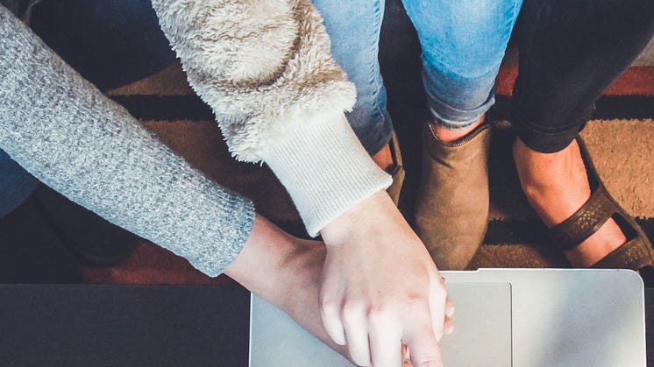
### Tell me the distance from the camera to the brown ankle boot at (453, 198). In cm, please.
about 103.2 cm

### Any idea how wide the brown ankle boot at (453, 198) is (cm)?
about 8.0 cm

